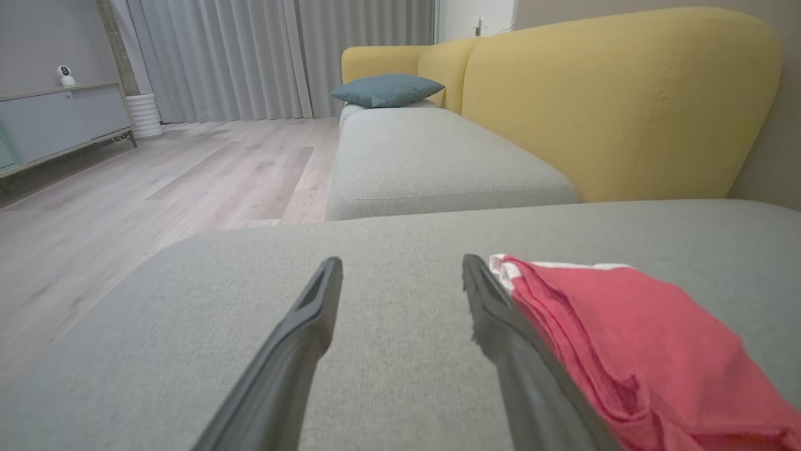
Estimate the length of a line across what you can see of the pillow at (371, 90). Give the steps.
True size ~ 61.6 cm
Endpoints: (334, 90), (440, 90)
Apparent size = 440 - 334 = 106 px
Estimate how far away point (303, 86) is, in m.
3.34
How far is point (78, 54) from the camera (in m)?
2.21
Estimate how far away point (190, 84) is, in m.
3.21
